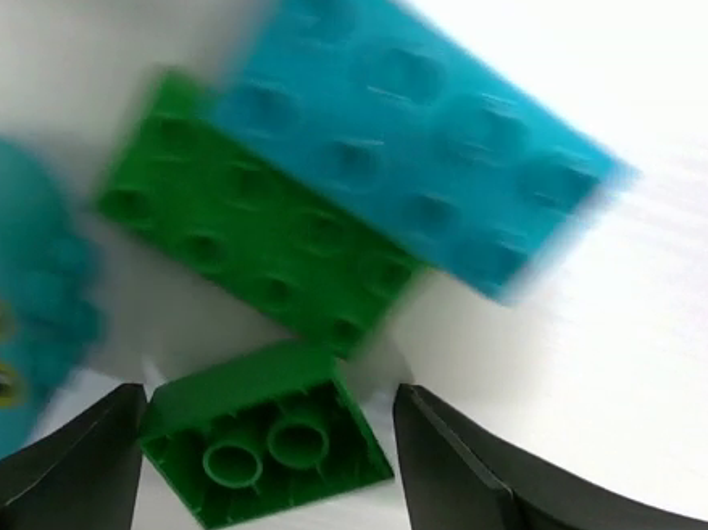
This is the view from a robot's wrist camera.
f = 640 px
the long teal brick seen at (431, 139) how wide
3.0 cm
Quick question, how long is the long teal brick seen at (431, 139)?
6.0 cm
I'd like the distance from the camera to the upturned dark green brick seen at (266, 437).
13.1 cm
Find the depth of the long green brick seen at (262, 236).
12.1 cm
